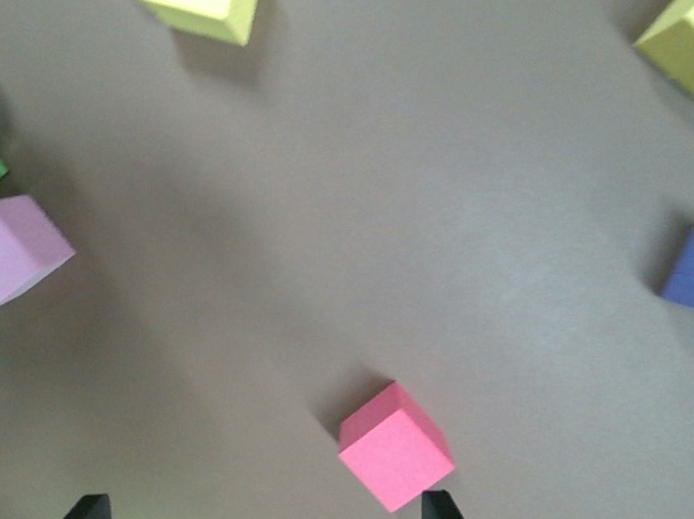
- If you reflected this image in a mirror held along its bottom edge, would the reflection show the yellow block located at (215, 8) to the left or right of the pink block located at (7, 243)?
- Right.
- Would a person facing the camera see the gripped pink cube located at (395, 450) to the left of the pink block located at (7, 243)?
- Yes.
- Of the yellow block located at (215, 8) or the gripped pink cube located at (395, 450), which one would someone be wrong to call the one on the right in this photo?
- The yellow block.
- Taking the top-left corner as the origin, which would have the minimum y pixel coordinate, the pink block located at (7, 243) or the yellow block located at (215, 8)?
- The yellow block.
